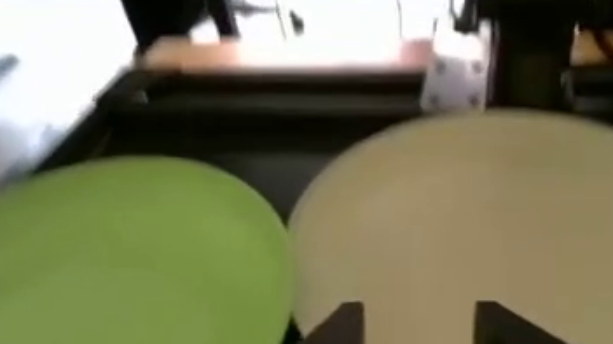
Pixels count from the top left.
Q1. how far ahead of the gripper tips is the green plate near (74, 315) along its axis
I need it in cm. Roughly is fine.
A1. roughly 19 centimetres

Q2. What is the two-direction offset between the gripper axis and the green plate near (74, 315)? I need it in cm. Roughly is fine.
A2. 18 centimetres to the left, 10 centimetres down

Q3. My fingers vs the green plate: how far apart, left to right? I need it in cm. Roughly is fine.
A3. 18 centimetres to the left

